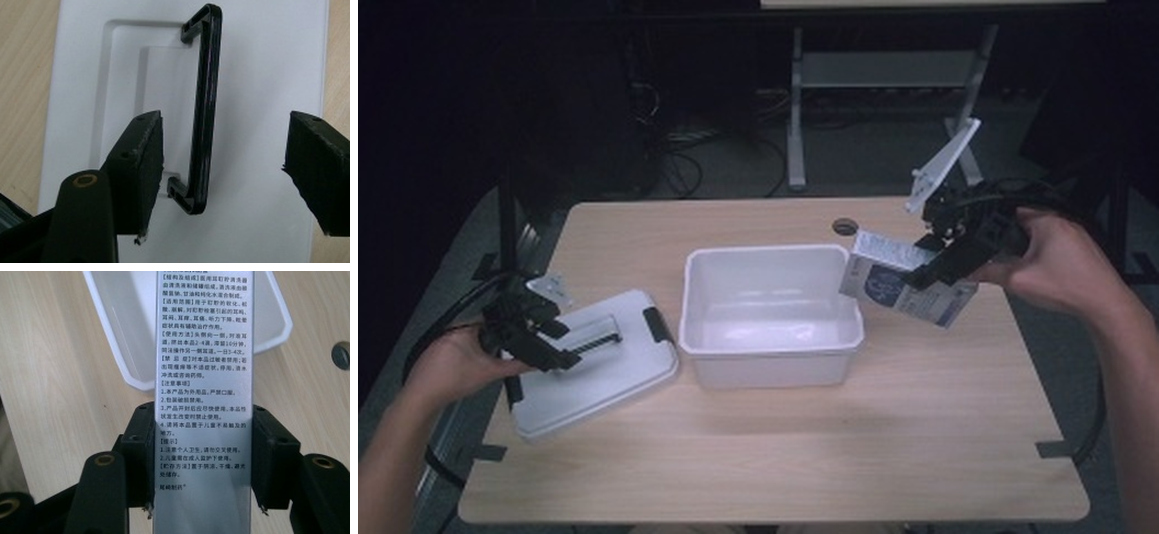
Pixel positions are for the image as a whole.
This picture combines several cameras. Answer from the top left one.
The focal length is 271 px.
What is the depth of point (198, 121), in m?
0.133
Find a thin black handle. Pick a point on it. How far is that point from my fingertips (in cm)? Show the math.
Where the fingertips would meet: at (224, 131), depth: about 11.4 cm
Thin black handle: at (202, 107), depth: about 13.0 cm
Forward = object depth - fingertip depth = 13.0 - 11.4 = 1.6 cm
Right of the fingertips: about -0.9 cm
Down from the fingertips: about -1.0 cm
Distance = sqrt(forward^2 + right^2 + down^2) = sqrt(1.6^2 + (-0.9)^2 + (-1.0)^2) = 2.1 cm
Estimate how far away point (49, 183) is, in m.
0.175
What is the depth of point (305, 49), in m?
0.170
